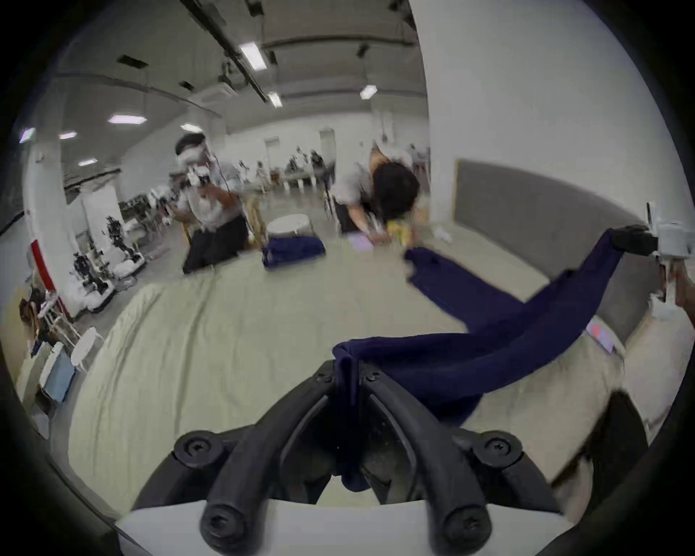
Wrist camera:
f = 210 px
how far away is the point at x=182, y=337 from the camera in this shot
A rough figure will do. Don't use digits. -> Four hundred ninety-six millimetres
Estimate the real-world distance between the point at x=510, y=151 and the point at x=254, y=300. A rough figure will do. Don't use digits. -> One thousand two hundred sixty-six millimetres
Which one is deeper in the image, the point at x=311, y=319 or the point at x=491, y=211? -> The point at x=491, y=211
What's the distance to the point at x=254, y=300 from the camera position? A rough figure will do. Don't use digits. -> Six hundred thirty-two millimetres
Report the depth value at the point at x=187, y=336. A rough figure will do. Don't use digits. -> Five hundred one millimetres
Estimate the real-world distance between the point at x=182, y=337 and the point at x=311, y=319. A rough figure will do. Don't use digits. -> Four hundred thirty millimetres
Depth of the point at x=346, y=160 from the viewer? A rough figure will do. Don't use digits. -> Eight hundred eighty-two millimetres
